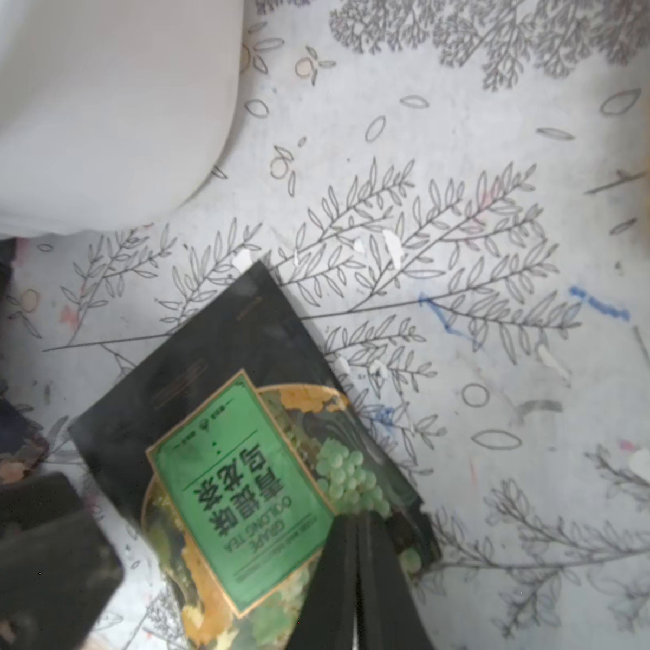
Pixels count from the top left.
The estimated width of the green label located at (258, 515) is 3.8 cm.
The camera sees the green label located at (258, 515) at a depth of 10.2 cm.
